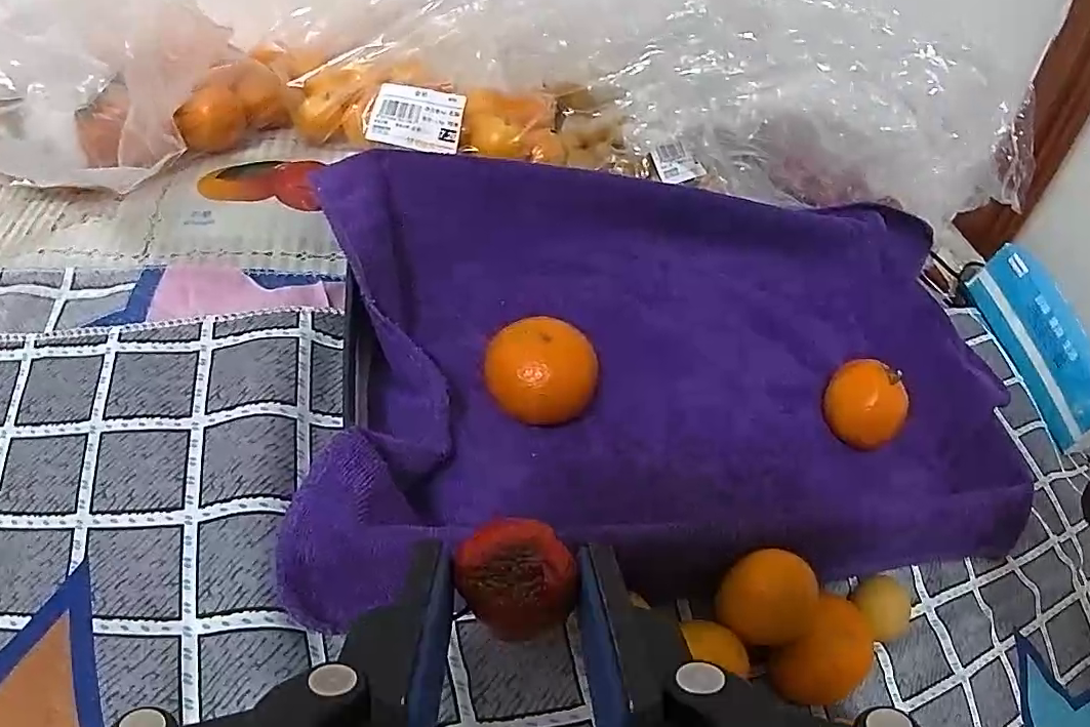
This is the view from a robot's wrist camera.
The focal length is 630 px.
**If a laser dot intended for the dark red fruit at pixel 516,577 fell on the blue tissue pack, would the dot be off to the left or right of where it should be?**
right

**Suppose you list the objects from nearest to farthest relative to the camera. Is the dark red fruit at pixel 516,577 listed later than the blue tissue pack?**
no

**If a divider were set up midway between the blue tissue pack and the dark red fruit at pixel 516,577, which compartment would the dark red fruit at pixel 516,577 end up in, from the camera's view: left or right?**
left

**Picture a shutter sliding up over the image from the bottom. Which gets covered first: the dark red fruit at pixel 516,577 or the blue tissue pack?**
the dark red fruit

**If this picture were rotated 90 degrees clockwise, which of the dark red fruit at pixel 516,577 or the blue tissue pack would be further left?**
the dark red fruit

